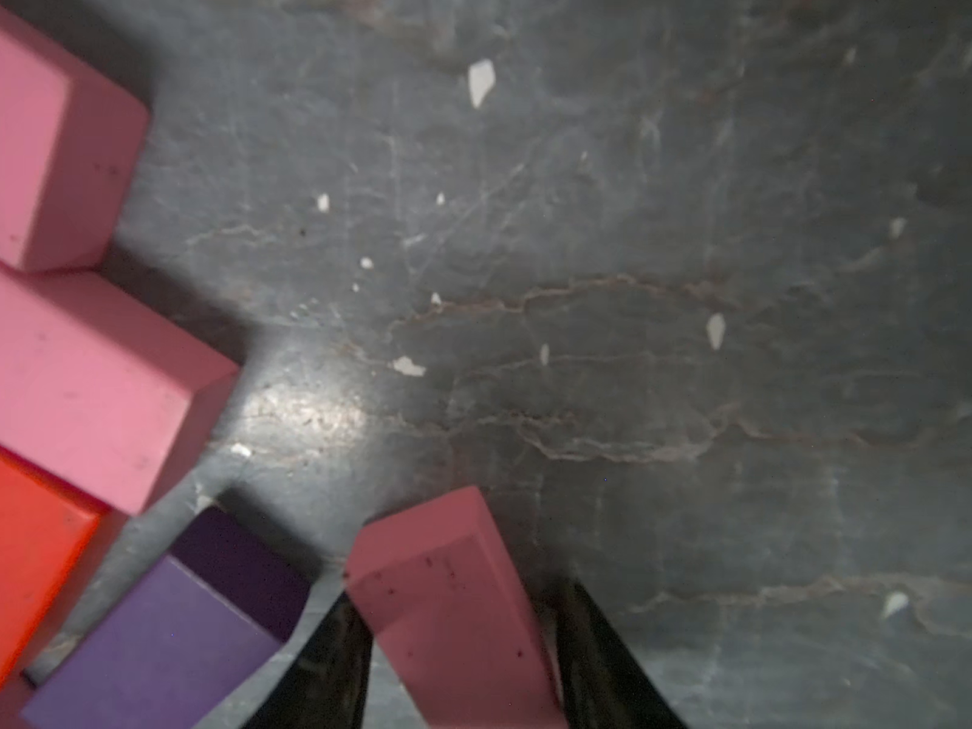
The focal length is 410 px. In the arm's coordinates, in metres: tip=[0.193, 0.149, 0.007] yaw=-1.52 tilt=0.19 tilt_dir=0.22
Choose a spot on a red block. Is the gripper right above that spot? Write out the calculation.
Red block: pixel (420, 575)
Spot straight below the gripper: (472, 593)
Offset right in the picture ≈ -0.009 m
Offset up in the picture ≈ 0.017 m
Picture right, in the arm's axes = (cos(yaw), sin(yaw)) = (cos(-1.52), sin(-1.52)) = (0.051, -0.999)
Picture up, in the arm's axes = (-sin(yaw), cos(yaw)) = (0.999, 0.051)
Move = offset right * picture right + offset up * picture up = -0.009 * (0.051, -0.999) + 0.017 * (0.999, 0.051) = (0.017, 0.010) m
Goal = tip + move = (0.193, 0.149) + (0.017, 0.010) = (0.210, 0.159) m
Distance to move = sqrt(0.017^2 + 0.010^2) = 0.01972 m
Lined up (within 0.02 m)? 0.01972 < 0.02, so yes
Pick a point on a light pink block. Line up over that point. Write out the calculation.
Light pink block: pixel (27, 132)
Spot straight below the gripper: (472, 593)
Offset right in the picture ≈ -0.064 m
Offset up in the picture ≈ 0.087 m
Picture right, in the arm's axes = (cos(yaw), sin(yaw)) = (cos(-1.52), sin(-1.52)) = (0.051, -0.999)
Picture up, in the arm's axes = (-sin(yaw), cos(yaw)) = (0.999, 0.051)
Move = offset right * picture right + offset up * picture up = -0.064 * (0.051, -0.999) + 0.087 * (0.999, 0.051) = (0.084, 0.068) m
Goal = tip + move = (0.193, 0.149) + (0.084, 0.068) = (0.277, 0.217) m
Distance to move = sqrt(0.084^2 + 0.068^2) = 0.108 m
Already lined up (within 0.02 m)? 0.108 >= 0.02, so no
